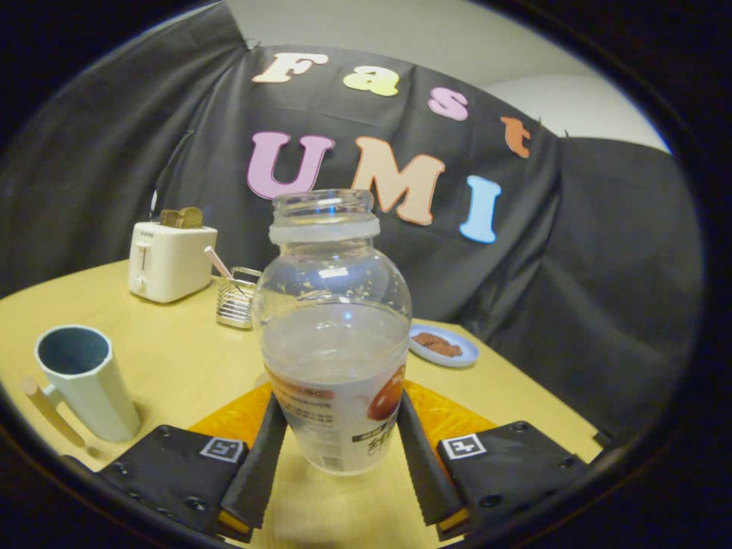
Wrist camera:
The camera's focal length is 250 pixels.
Looking at this photo, what's the depth of the surface at x=165, y=255?
341 mm
which is deeper the surface at x=552, y=245 or the surface at x=389, y=286
The surface at x=552, y=245
How far apart are the surface at x=329, y=369 and the surface at x=165, y=255 in real space, point to point?
438 mm
Give the depth of the surface at x=268, y=187 relative to the camera.
756 mm
How far is the surface at x=552, y=245 located from the surface at x=268, y=187?
1168 mm
Depth to the surface at x=229, y=413, please.
85 mm
